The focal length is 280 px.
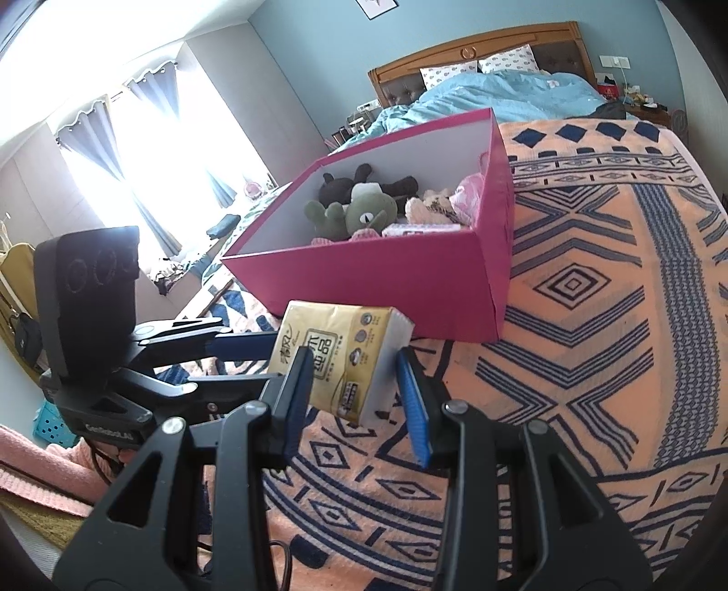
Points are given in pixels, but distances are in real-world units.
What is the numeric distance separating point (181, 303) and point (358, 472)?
7.360ft

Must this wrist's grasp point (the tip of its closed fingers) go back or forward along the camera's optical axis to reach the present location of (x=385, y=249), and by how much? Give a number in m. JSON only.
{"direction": "forward", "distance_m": 0.036}

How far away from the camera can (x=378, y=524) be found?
0.425 feet

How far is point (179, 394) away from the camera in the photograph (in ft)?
0.325

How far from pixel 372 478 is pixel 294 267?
0.177 metres

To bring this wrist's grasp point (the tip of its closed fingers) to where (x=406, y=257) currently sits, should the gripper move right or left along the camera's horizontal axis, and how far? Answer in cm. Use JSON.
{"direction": "right", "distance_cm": 3.0}

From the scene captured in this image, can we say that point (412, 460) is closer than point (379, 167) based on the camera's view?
Yes

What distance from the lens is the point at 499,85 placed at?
1059mm

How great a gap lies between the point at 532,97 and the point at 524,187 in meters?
1.235

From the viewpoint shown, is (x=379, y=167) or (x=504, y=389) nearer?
(x=504, y=389)

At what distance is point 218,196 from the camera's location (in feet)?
7.731

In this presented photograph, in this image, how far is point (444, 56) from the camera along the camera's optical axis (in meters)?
1.454

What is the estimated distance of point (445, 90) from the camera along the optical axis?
4.685 feet

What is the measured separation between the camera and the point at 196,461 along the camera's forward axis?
2.44 inches

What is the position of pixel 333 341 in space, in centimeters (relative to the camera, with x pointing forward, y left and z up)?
(12.8, 0.9, -2.6)

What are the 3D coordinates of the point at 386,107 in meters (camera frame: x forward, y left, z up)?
(2.059, -0.290, 1.539)

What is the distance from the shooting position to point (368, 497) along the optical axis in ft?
0.487

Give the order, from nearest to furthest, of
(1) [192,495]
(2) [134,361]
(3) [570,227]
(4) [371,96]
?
1. (1) [192,495]
2. (2) [134,361]
3. (3) [570,227]
4. (4) [371,96]

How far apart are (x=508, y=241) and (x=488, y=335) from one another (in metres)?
0.092

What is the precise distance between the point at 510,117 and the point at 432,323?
1.067 meters

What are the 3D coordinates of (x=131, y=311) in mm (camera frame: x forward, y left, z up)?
(154, 159, -19)

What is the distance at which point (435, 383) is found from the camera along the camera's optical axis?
0.091 meters

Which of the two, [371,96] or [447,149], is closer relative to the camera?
[447,149]

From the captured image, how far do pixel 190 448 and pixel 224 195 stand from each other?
2.765 meters

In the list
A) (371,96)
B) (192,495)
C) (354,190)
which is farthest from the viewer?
(371,96)

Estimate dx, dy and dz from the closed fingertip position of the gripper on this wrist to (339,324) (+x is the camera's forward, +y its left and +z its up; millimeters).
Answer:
(1, 8, 18)

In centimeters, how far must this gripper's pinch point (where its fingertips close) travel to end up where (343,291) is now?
10.2
